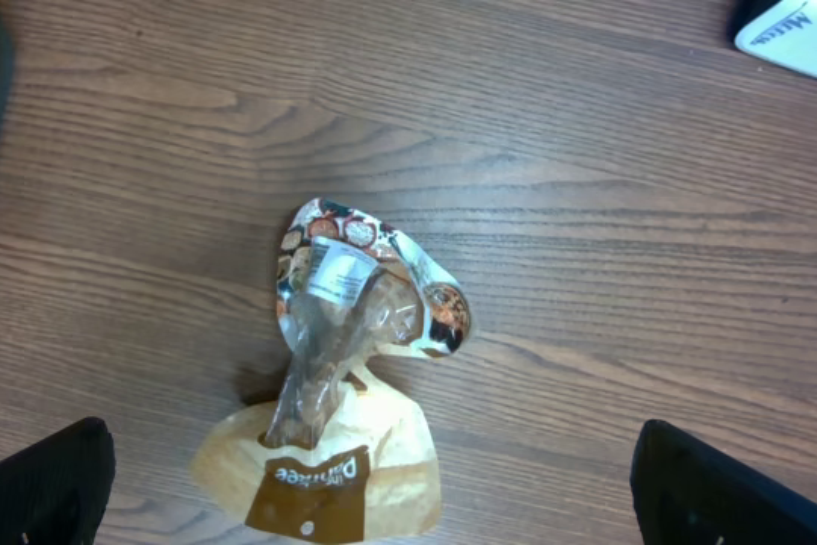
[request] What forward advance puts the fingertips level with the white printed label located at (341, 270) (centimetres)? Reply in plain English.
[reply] Still 19 cm.
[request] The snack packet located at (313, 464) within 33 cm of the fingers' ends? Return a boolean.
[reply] True
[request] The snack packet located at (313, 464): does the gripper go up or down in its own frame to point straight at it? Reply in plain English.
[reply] You'd move down.
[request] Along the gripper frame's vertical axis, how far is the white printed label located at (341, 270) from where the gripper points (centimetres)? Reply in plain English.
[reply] Shift 5 cm down.
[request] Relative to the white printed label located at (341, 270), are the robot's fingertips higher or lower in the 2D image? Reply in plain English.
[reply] The robot's fingertips are lower in the 2D image.
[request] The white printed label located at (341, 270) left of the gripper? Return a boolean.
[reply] True
